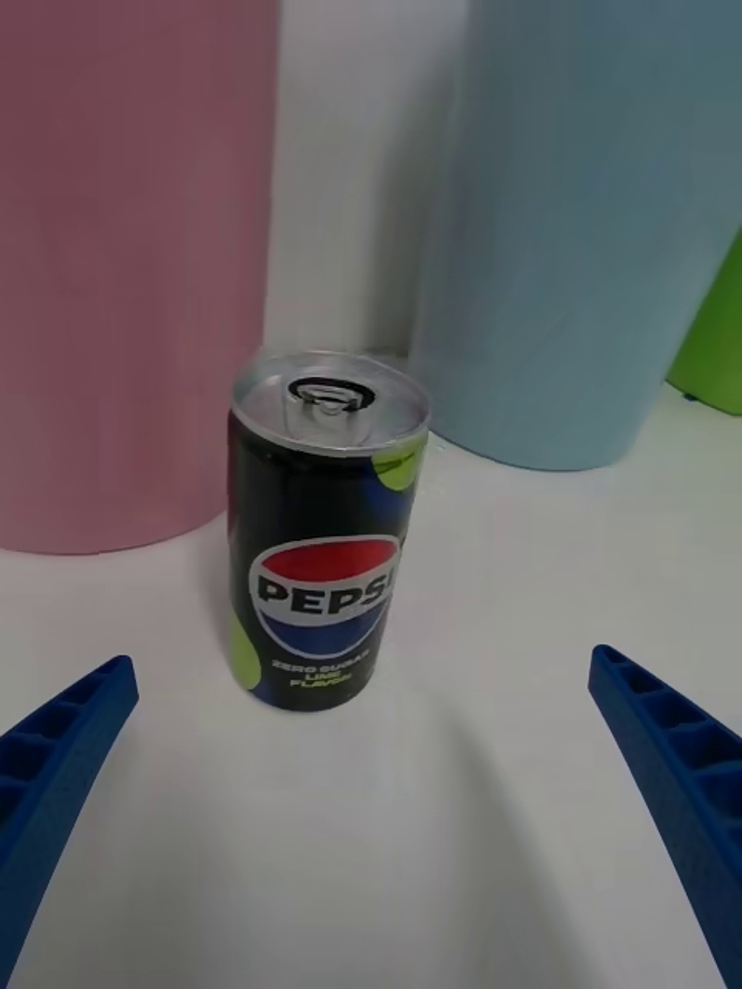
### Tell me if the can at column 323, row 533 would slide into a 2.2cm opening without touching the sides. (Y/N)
N.

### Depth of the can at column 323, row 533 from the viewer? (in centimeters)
I'd estimate 15.1cm.

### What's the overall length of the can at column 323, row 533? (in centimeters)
Roughly 11.2cm.

